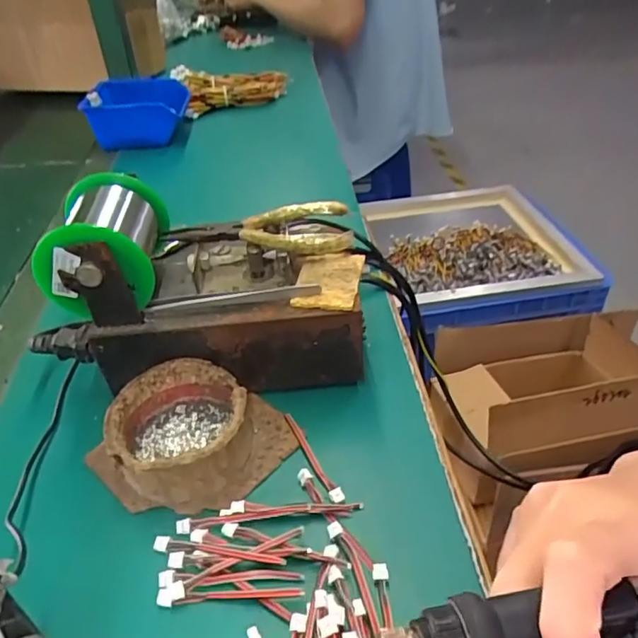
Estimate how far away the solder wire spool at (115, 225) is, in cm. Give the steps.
Opposite edges: (88, 175), (87, 317)
Physical span ≈ 9.5 cm
Span in the image = sqrt((88 - 87)^2 + (317 - 175)^2) = 142 px
Focal length ≈ 550 px
Distance from the camera = focal length * physical span / span in the image = 550 * 9.5 / 142 = 36.8 cm
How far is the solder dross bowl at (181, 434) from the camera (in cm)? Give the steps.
Opposite edges: (231, 374), (125, 480)
Physical span ≈ 9.5 cm
Span in the image = sqrt((231 - 125)^2 + (480 - 374)^2) = 150 px
Distance from the camera = focal length * physical span / span in the image = 550 * 9.5 / 150 = 34.8 cm
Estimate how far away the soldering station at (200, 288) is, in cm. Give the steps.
Opposite edges: (29, 347), (363, 313)
Physical span ≈ 23.9 cm
Span in the image = sqrt((363 - 29)^2 + (347 - 313)^2) = 336 px
Distance from the camera = focal length * physical span / span in the image = 550 * 23.9 / 336 = 39.1 cm
